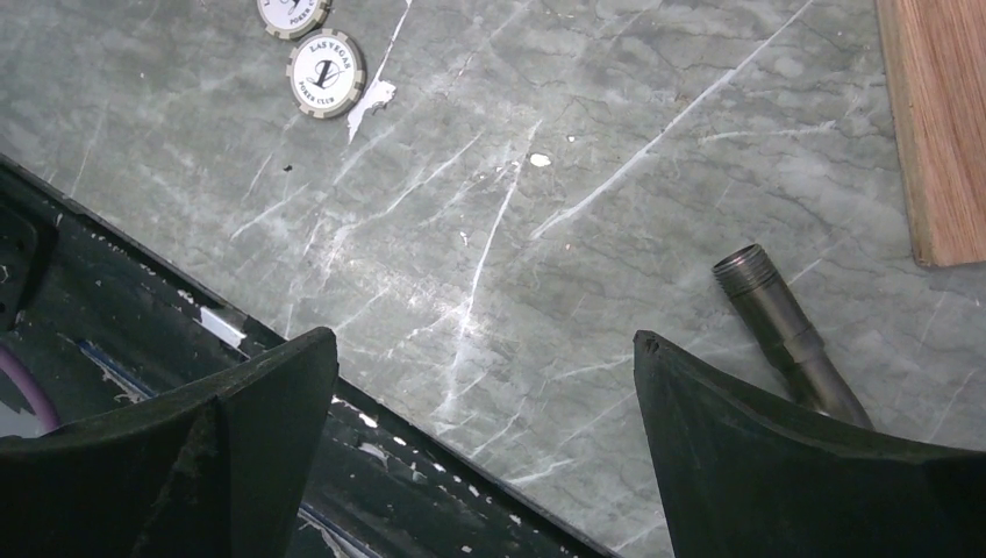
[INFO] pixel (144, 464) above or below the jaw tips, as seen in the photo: below
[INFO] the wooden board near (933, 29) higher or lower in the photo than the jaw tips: higher
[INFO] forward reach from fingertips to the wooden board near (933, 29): 85 mm
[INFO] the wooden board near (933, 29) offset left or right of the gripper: right 146 mm
